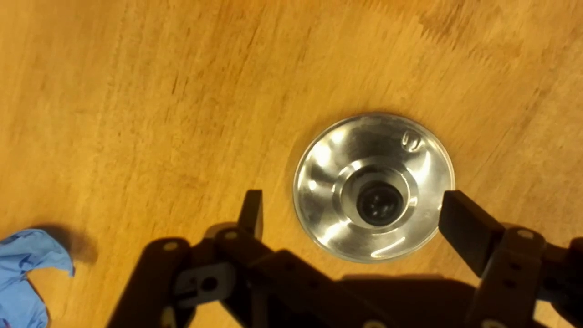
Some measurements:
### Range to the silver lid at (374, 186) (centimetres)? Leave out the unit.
18.4

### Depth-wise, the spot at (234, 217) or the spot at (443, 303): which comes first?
spot at (443, 303)

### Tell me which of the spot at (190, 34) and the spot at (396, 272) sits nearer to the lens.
spot at (190, 34)

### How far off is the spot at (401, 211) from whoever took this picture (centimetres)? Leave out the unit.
19.0

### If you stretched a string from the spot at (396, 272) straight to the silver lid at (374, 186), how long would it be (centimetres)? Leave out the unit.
7.5

